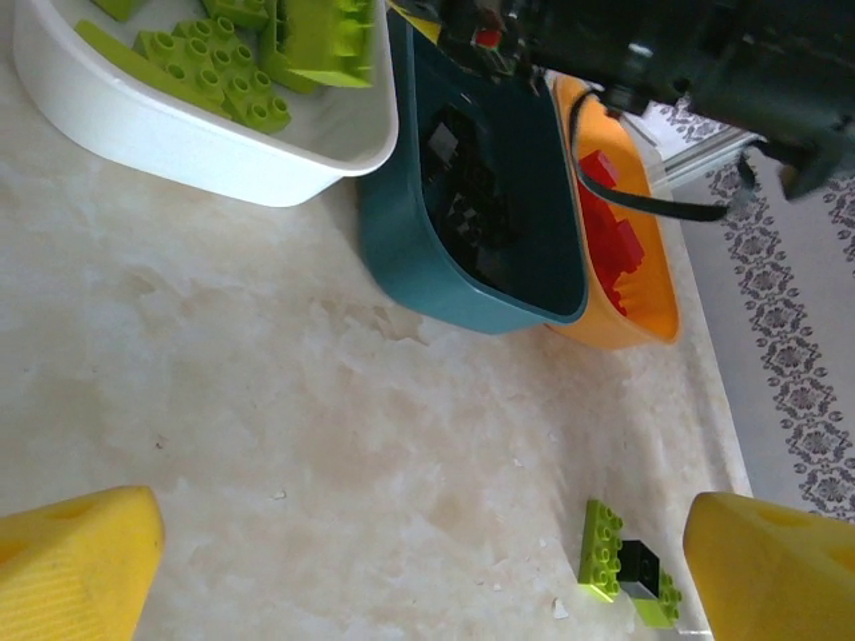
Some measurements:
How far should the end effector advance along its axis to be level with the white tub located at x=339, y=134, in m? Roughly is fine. Approximately 0.24 m
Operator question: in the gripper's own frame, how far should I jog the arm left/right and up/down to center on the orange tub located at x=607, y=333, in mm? Right: 148 mm, down: 119 mm
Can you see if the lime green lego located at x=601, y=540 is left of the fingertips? No
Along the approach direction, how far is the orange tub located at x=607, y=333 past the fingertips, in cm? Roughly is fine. Approximately 31 cm
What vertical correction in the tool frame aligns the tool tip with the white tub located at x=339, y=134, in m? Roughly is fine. Up: 0.04 m
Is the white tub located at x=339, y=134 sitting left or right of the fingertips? Left
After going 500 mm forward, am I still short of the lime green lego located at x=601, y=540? No
